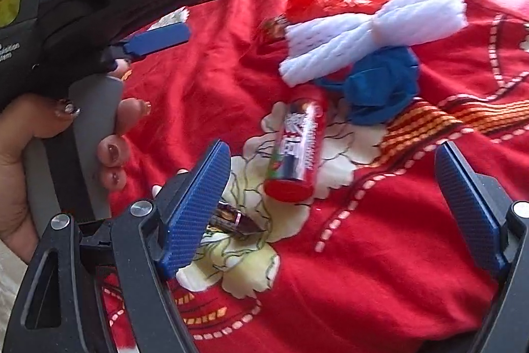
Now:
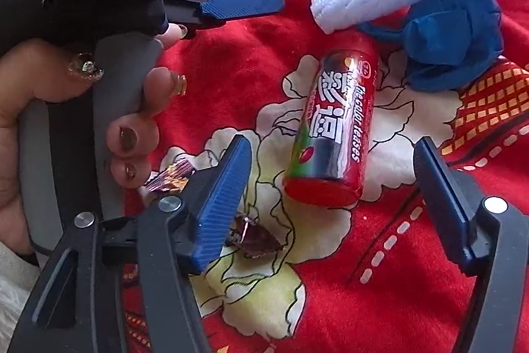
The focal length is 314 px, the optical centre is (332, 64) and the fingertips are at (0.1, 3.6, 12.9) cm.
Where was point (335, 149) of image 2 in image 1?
[295, 161]
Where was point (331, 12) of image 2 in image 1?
[293, 72]
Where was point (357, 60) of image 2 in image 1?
[312, 105]
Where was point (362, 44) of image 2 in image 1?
[315, 93]
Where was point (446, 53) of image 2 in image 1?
[373, 98]
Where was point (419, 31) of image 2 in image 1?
[354, 84]
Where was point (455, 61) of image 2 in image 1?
[381, 103]
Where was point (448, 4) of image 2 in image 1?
[376, 63]
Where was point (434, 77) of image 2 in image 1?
[367, 114]
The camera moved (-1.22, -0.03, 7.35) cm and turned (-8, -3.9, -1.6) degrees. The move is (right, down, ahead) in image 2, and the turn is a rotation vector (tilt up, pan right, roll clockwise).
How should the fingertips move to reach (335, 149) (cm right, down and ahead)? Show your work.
Match in image 1: (295, 161)
Lens distortion: too large to triangulate
Depth by eye ≈ 12.1 cm
Right of the camera = (x - centre x) * depth / focal length = (335 - 332) * 12.1 / 314 = 0.1 cm
Down from the camera = (y - centre y) * depth / focal length = (149 - 64) * 12.1 / 314 = 3.3 cm
From the fingertips = (right, down, depth) - fingertips = (0.1, 3.3, 12.1) - (0.1, 3.6, 12.9) = (0.0, -0.3, -0.8) cm
Between the fingers? yes
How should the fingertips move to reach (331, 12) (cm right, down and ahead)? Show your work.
Match in image 1: (293, 72)
Lens distortion: small
With the camera's turn undone = (293, 72) rotated by (8, 3.9, 1.6) degrees = (315, 27)
Parallax in x = 315 - 331 = -16 px
Pixels from centre = 315 - 332 = -17 px
Depth = (focal length * move right - pixels from centre * move ahead) / parallax = (314 * (-1.22) - (-17) * 7.35) / (-16) = (-383.08 - (-124.95)) / (-16) = -258.13 / (-16) = 16.1 cm
Right of the camera = (x - centre x) * depth / focal length = (331 - 332) * 16.1 / 314 = -0.1 cm
Down from the camera = (y - centre y) * depth / focal length = (12 - 64) * 16.1 / 314 = -2.7 cm
From the fingertips = (right, down, depth) - fingertips = (-0.1, -2.7, 16.1) - (0.1, 3.6, 12.9) = (-0.2, -6.3, 3.2) cm
Between the fingers? no
